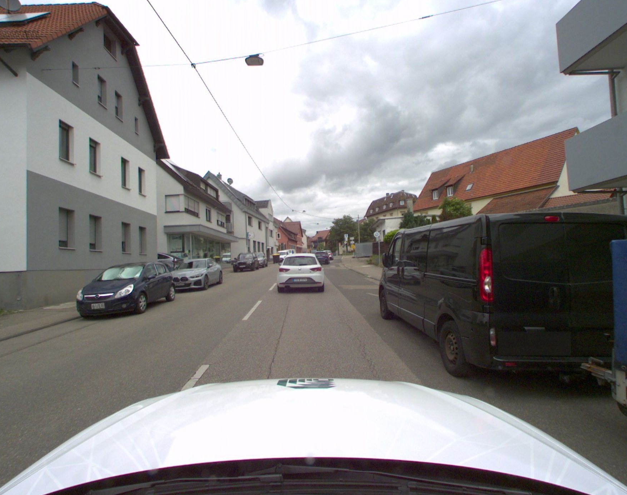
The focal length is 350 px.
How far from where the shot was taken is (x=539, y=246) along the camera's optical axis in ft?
12.1

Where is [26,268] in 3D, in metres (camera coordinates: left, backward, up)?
(9.13, -10.64, -0.67)

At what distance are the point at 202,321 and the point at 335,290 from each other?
6.52 metres

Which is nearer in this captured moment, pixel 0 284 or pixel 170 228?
pixel 0 284

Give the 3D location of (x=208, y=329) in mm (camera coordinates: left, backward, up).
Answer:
(2135, -6915, -1631)

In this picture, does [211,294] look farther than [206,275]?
No

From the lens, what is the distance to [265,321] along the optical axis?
24.5ft

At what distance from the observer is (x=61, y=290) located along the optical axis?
39.8 feet

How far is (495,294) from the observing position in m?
3.69

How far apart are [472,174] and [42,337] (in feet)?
160

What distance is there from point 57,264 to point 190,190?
1690cm

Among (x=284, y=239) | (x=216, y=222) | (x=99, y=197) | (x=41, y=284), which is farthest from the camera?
(x=284, y=239)

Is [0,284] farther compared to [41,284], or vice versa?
[41,284]

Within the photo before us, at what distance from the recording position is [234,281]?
19.0 m

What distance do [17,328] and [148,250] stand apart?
11.8 meters

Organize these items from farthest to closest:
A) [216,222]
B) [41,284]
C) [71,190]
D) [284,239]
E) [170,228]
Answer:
[284,239] > [216,222] > [170,228] > [71,190] > [41,284]

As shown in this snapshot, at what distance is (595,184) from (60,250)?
15.8m

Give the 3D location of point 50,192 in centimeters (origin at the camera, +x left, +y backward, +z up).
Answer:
(927, -1183, 192)

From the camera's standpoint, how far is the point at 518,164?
41.2m

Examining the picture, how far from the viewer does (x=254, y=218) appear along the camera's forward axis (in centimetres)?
5055

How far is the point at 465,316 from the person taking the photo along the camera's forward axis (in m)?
3.78

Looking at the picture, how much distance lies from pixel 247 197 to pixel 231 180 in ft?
18.8

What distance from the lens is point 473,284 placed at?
3831mm
